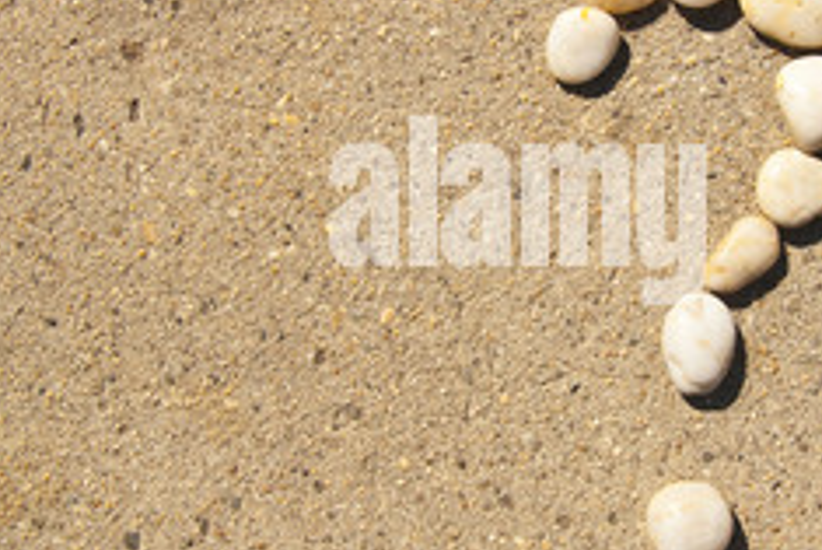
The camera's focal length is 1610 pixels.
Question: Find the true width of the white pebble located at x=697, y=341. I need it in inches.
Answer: 0.9 inches

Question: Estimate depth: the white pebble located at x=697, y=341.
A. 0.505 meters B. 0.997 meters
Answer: A

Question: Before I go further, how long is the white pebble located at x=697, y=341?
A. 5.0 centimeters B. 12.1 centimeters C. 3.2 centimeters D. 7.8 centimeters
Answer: C

